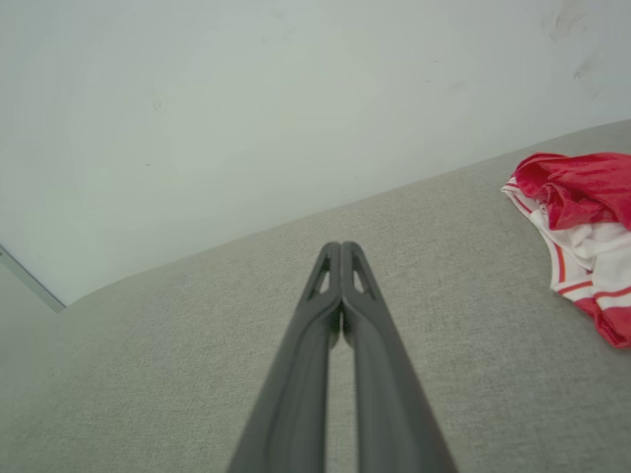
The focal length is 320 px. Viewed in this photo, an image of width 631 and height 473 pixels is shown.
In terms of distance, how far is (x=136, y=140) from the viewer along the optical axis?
711 mm

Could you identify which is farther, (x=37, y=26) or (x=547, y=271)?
(x=37, y=26)

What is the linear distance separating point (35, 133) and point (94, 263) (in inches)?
14.63

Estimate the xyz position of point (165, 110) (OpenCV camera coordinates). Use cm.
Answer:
(-30.3, -25.6, 66.3)

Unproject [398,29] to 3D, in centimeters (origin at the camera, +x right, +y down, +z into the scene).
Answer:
(13.8, -34.6, 51.7)

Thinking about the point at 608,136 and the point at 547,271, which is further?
the point at 608,136

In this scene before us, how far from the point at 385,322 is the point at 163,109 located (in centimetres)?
72.9

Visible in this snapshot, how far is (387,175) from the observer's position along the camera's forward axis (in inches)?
25.77

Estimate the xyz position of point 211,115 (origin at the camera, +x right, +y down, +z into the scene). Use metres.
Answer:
(-0.207, -0.243, 0.651)

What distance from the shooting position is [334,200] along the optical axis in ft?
2.31

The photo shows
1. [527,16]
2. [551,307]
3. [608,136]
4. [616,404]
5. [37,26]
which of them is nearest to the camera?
[616,404]

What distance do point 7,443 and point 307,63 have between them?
2.175 ft

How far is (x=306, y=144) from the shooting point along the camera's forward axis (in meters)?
0.65

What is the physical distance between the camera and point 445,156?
2.010 feet

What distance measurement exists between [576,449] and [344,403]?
0.424 ft

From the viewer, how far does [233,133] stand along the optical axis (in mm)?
663

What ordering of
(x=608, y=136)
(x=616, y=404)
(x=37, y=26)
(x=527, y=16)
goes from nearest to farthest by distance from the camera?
(x=616, y=404)
(x=608, y=136)
(x=527, y=16)
(x=37, y=26)

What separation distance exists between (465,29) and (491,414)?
1.861 ft

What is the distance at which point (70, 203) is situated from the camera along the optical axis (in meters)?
0.84

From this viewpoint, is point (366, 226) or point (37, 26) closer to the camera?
point (366, 226)

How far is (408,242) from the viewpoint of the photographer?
0.32 m

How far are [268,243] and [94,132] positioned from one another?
0.53m

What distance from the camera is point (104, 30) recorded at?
601 millimetres
